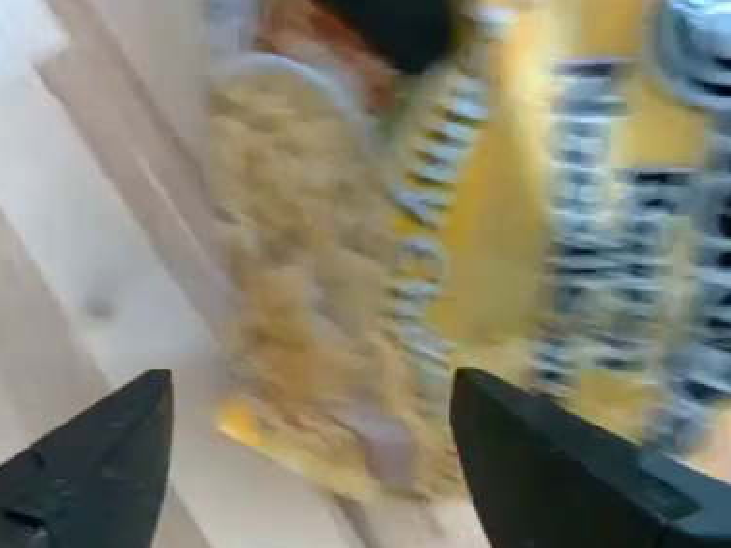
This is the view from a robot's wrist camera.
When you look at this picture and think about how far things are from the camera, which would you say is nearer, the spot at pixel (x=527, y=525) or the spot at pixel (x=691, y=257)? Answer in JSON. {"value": "spot at pixel (x=527, y=525)"}
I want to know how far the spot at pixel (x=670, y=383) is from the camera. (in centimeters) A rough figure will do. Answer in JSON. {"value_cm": 12}
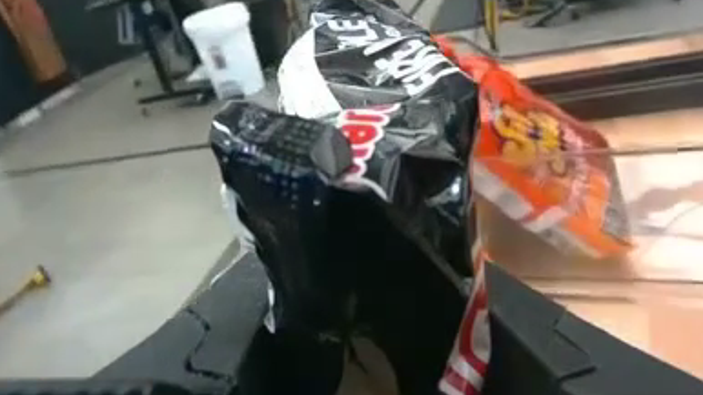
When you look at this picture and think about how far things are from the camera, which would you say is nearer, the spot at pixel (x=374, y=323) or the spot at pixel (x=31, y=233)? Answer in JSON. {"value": "spot at pixel (x=374, y=323)"}
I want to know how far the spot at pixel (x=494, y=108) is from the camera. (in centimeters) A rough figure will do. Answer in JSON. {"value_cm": 35}
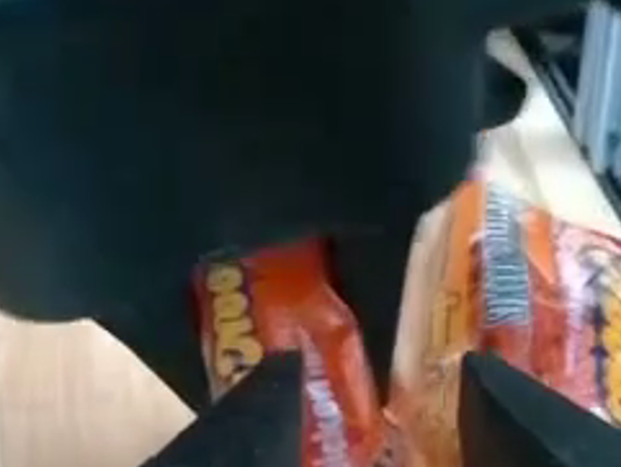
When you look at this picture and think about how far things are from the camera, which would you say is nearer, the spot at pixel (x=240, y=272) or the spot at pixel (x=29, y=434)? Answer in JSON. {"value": "spot at pixel (x=240, y=272)"}
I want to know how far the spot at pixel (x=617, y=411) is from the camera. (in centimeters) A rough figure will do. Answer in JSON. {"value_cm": 25}
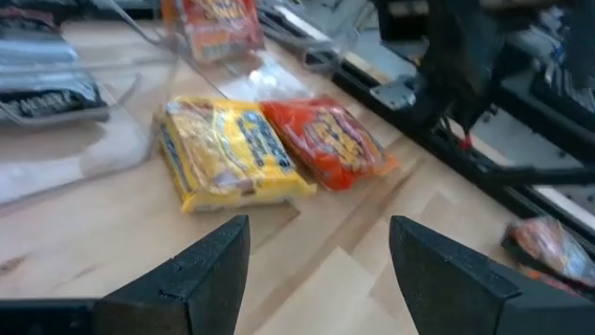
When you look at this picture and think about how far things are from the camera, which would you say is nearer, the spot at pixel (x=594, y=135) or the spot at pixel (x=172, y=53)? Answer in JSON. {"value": "spot at pixel (x=172, y=53)"}
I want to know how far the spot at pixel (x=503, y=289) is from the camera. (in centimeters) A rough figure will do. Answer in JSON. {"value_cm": 6}
